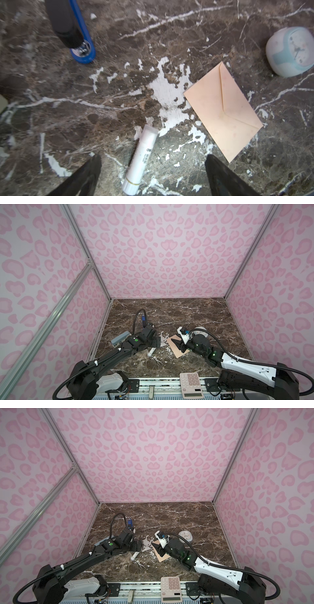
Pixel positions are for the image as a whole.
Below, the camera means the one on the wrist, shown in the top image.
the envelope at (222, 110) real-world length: 0.161 m
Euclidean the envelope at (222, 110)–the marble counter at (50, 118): 0.306 m
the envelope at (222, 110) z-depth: 0.223 m
